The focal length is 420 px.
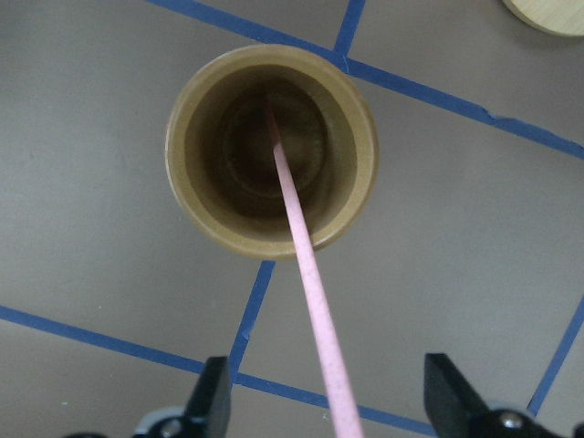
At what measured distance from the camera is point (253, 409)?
12.90 inches

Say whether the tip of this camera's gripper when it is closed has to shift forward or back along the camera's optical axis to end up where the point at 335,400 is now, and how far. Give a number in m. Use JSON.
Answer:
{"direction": "back", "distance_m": 0.054}

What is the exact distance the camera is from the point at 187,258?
0.301 metres

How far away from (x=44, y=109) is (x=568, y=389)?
0.438 metres

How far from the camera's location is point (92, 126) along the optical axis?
0.281 m

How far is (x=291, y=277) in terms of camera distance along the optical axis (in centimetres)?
30.7

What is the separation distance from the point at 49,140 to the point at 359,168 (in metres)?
0.220

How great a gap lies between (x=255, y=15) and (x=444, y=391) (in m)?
0.241

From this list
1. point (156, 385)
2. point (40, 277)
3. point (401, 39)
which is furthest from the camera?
point (156, 385)

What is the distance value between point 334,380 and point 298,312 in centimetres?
20.4

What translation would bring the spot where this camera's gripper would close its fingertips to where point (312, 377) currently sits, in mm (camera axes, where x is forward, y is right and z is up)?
(164, 2, -63)

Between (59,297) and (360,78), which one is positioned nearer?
(360,78)

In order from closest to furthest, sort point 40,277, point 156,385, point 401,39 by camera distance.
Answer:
point 401,39 < point 40,277 < point 156,385

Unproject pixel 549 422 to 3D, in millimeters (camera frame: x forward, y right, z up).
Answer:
(341, 207, -165)

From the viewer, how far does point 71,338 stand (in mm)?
310

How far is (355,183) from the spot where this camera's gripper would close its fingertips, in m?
0.074

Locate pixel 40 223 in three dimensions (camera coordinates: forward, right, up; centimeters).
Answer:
(29.2, -17.5, -0.3)

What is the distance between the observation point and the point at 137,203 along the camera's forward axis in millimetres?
292

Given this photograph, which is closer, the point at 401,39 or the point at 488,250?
the point at 401,39

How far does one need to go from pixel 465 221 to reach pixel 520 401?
0.519ft

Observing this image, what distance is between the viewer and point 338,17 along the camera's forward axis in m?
0.272

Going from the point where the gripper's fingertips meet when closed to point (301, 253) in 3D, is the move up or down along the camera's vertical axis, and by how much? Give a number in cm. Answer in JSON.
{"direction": "up", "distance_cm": 4.5}

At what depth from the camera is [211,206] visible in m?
0.183

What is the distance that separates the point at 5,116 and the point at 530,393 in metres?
0.433

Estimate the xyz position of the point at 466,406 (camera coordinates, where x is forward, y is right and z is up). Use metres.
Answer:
(0.114, 0.047, -0.051)

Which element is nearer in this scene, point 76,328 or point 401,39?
point 401,39

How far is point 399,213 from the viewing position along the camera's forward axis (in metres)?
0.300
